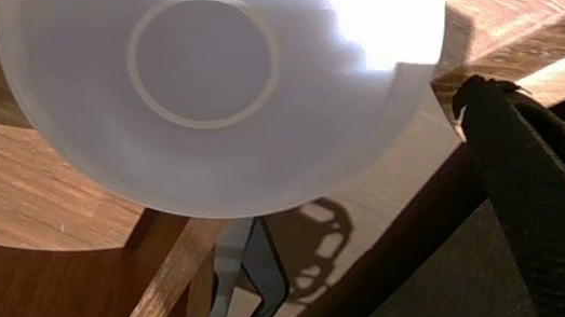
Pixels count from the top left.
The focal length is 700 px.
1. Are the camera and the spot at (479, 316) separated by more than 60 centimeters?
yes
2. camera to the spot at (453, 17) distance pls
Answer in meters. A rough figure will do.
approx. 0.17 meters
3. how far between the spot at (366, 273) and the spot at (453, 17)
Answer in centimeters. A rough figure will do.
approx. 85 centimeters
